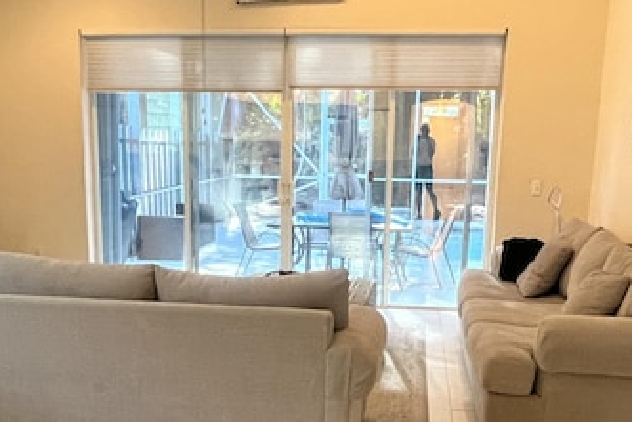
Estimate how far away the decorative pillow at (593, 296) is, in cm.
376.4
